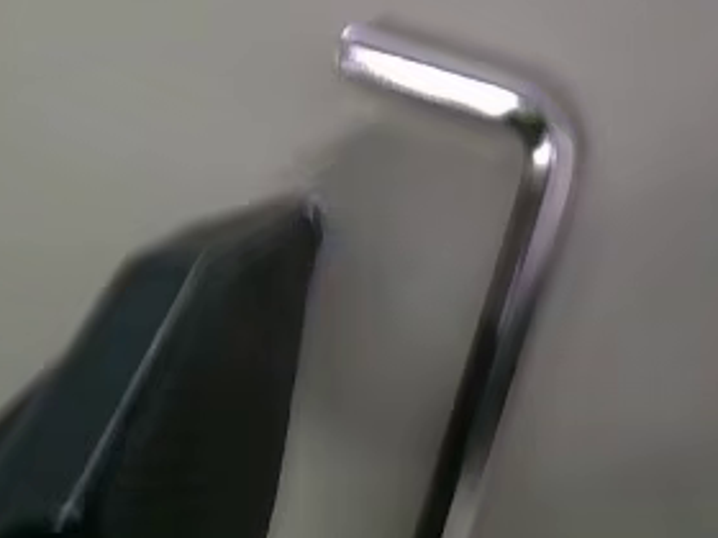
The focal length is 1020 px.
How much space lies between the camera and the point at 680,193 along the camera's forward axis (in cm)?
10.6

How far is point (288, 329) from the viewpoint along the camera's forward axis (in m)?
0.09

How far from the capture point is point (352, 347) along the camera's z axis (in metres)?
0.11

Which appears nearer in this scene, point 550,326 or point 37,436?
point 37,436

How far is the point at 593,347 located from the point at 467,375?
14 millimetres

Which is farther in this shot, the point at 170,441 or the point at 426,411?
the point at 426,411

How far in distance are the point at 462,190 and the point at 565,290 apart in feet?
0.05

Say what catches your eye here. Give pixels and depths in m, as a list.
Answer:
- loose hex key [496, 336]: 0.108 m

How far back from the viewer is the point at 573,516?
105mm

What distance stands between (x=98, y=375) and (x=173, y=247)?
0.57 inches

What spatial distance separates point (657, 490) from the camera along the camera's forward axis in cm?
10.4

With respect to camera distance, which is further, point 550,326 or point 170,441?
point 550,326

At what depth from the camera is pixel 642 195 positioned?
10.7cm

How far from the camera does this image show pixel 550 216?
0.352 ft

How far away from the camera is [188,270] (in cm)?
7.7

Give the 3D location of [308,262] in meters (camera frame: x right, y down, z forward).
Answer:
(-0.004, -0.001, 0.096)

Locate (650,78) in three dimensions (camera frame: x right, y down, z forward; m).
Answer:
(0.032, -0.021, 0.108)

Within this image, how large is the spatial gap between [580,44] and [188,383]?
0.06 metres
